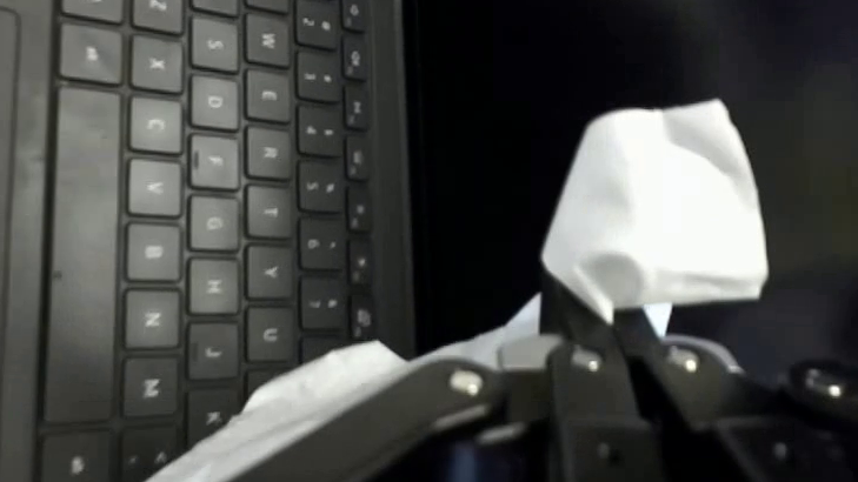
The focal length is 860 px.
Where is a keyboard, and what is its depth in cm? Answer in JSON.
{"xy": [211, 104], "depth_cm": 26.8}
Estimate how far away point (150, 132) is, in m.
0.256
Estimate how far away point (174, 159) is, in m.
0.261
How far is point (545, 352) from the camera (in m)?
0.142
